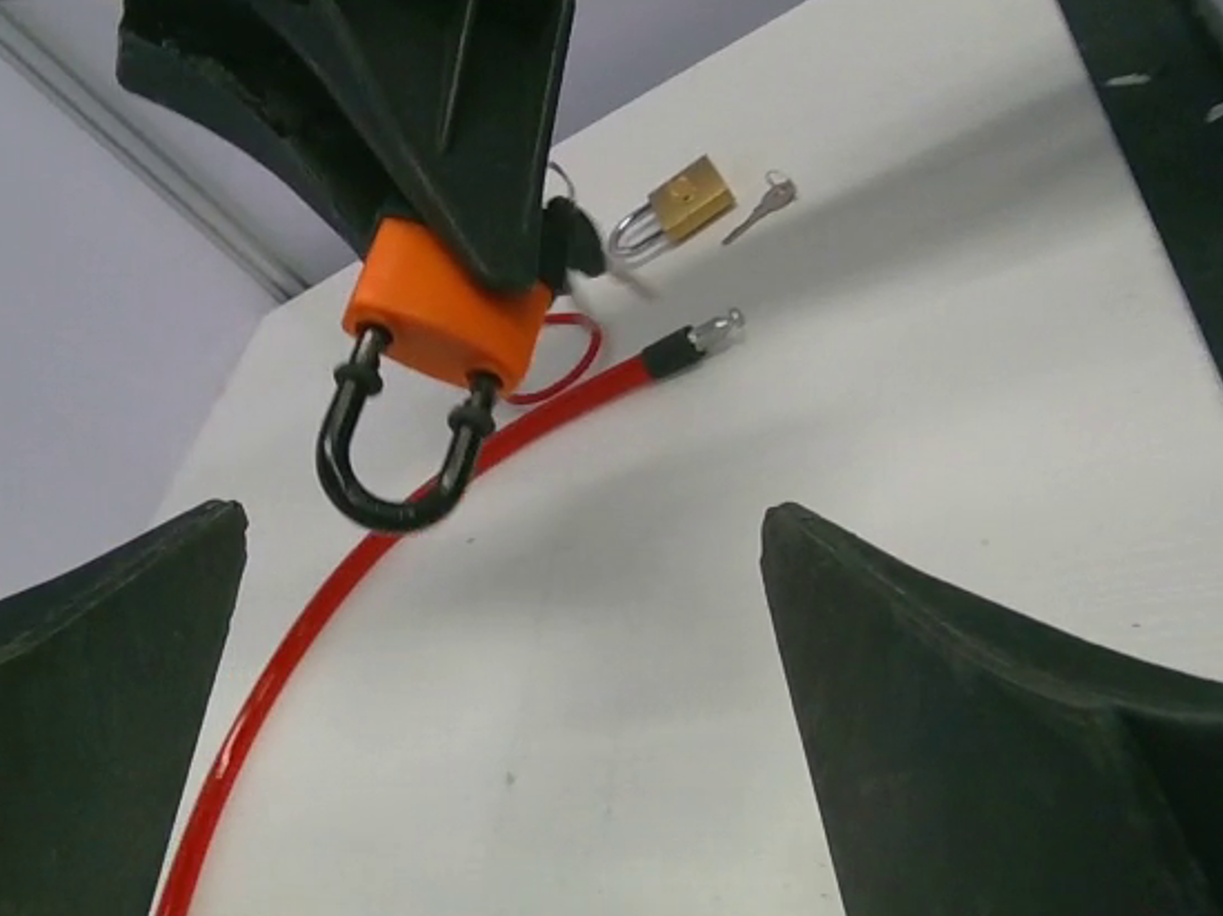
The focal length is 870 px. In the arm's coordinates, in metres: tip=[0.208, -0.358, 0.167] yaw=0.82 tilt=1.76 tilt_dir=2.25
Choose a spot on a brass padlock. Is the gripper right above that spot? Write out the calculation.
Brass padlock: at (683, 205)
Where the gripper would land: (860, 860)
Offset right in the picture ≈ 0.024 m (measured in the arm's xy plane; from this camera angle, the point appears left of the landing spot)
Offset up in the picture ≈ 0.323 m
Picture right, in the arm's axes = (cos(yaw), sin(yaw)) = (cos(0.82), sin(0.82)) = (0.682, 0.731)
Picture up, in the arm's axes = (-sin(yaw), cos(yaw)) = (-0.731, 0.682)
Move = offset right × picture right + offset up × picture up = 0.024 × (0.682, 0.731) + 0.323 × (-0.731, 0.682) = (-0.220, 0.238) m
Goal = tip + move = (0.208, -0.358) + (-0.220, 0.238) = (-0.012, -0.120) m
Length of the move = √((-0.220)² + 0.238²) = 0.324 m
Lined up (within 0.02 m)? 0.324 ≥ 0.02, so no
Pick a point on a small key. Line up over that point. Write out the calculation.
Small key: at (781, 190)
Where the gripper would land: (860, 860)
Offset right in the picture ≈ 0.070 m (measured in the arm's xy plane; from this camera angle, the point appears left of the landing spot)
Offset up in the picture ≈ 0.300 m
Picture right, in the arm's axes = (cos(yaw), sin(yaw)) = (cos(0.82), sin(0.82)) = (0.682, 0.731)
Picture up, in the arm's axes = (-sin(yaw), cos(yaw)) = (-0.731, 0.682)
Move = offset right × picture right + offset up × picture up = 0.070 × (0.682, 0.731) + 0.300 × (-0.731, 0.682) = (-0.172, 0.256) m
Goal = tip + move = (0.208, -0.358) + (-0.172, 0.256) = (0.036, -0.102) m
Length of the move = √((-0.172)² + 0.256²) = 0.308 m
Already lined up (within 0.02 m)? 0.308 ≥ 0.02, so no
